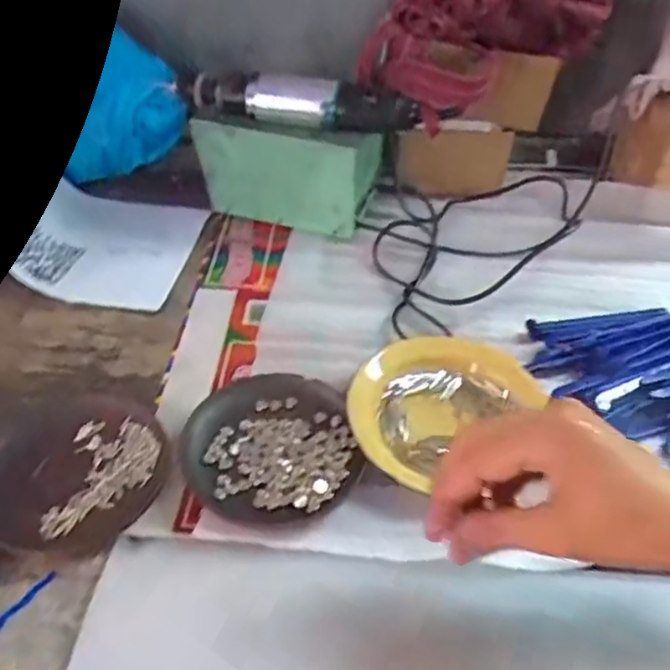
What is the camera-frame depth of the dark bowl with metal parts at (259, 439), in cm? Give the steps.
Edges: (178, 453), (362, 453)
True size parallel to the image plane ~ 12.0 cm
Apparent size = 362 - 178 = 184 px
Focal length ~ 630 px
Distance from the camera = focal length * true size / apparent size = 630 * 12.0 / 184 = 41.1 cm
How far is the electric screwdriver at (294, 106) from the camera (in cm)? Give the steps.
Edges: (172, 86), (418, 116)
True size parallel to the image plane ~ 21.0 cm
Apparent size = sqrt((418 - 172)**2 + (116 - 86)**2) = 248 px
Distance from the camera = focal length * true size / apparent size = 630 * 21.0 / 248 = 53.3 cm
